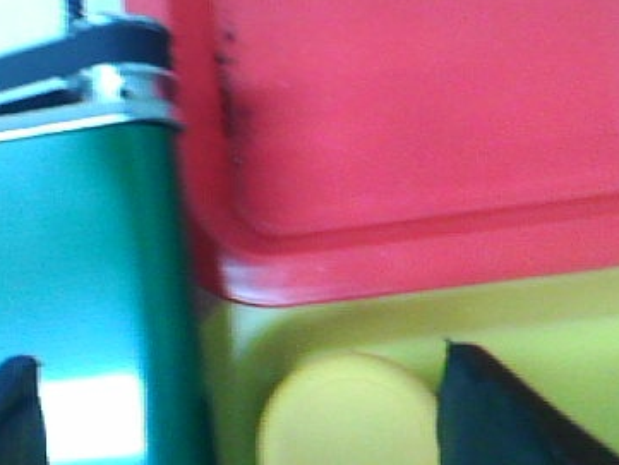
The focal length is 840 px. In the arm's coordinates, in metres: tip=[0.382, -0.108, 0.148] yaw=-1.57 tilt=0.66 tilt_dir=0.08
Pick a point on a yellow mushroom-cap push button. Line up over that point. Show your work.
Yellow mushroom-cap push button: at (347, 436)
Spot straight below the gripper: (275, 425)
Offset right in the image: about 0.013 m
Offset up in the image: about -0.002 m
Image right, in the arm's axes = (cos(yaw), sin(yaw)) = (cos(-1.57), sin(-1.57)) = (0.001, -1.000)
Image up, in the arm's axes = (-sin(yaw), cos(yaw)) = (1.000, 0.001)
Move = offset right * image right + offset up * image up = 0.013 * (0.001, -1.000) + (-0.002) * (1.000, 0.001) = (-0.002, -0.013) m
Target = tip + move = (0.382, -0.108) + (-0.002, -0.013) = (0.380, -0.121) m
Distance to move = sqrt((-0.002)^2 + (-0.013)^2) = 0.013 m
Lined up before the move (within 0.02 m)? 0.013 < 0.02, so yes
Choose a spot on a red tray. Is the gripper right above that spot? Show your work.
Red tray: at (479, 24)
Spot straight below the gripper: (275, 425)
Offset right in the image: about 0.064 m
Offset up in the image: about 0.121 m
Image right, in the arm's axes = (cos(yaw), sin(yaw)) = (cos(-1.57), sin(-1.57)) = (0.001, -1.000)
Image up, in the arm's axes = (-sin(yaw), cos(yaw)) = (1.000, 0.001)
Move = offset right * image right + offset up * image up = 0.064 * (0.001, -1.000) + 0.121 * (1.000, 0.001) = (0.121, -0.064) m
Target = tip + move = (0.382, -0.108) + (0.121, -0.064) = (0.503, -0.172) m
Distance to move = sqrt(0.121^2 + (-0.064)^2) = 0.137 m
Lined up (within 0.02 m)? 0.137 >= 0.02, so no
